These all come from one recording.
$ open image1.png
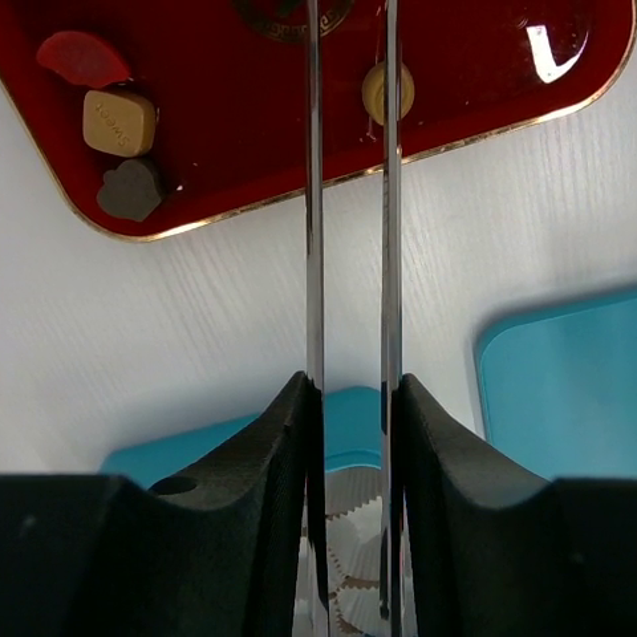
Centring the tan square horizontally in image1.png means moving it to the right.
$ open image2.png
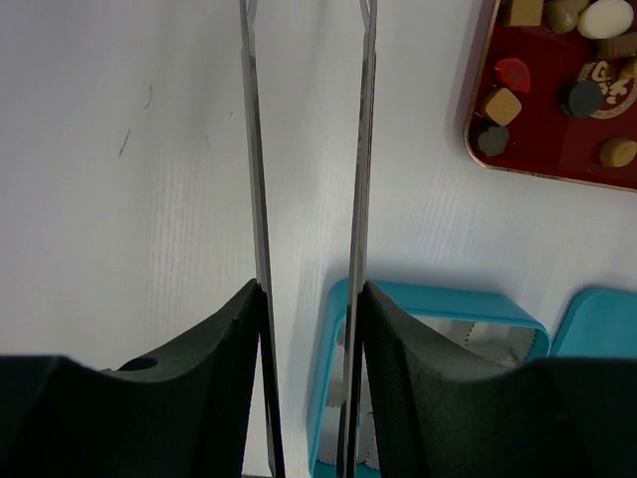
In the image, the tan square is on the right.
